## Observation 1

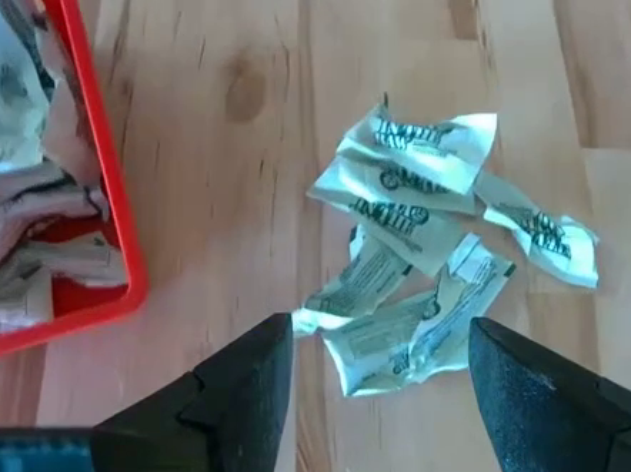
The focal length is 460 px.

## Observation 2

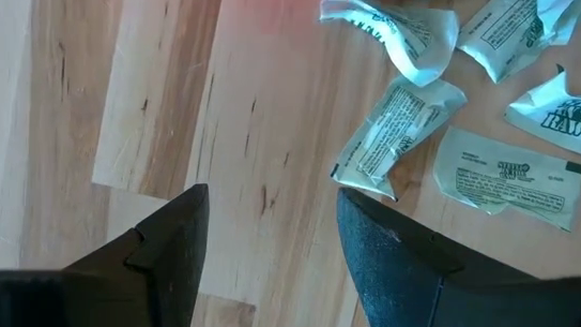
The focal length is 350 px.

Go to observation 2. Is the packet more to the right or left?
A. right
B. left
A
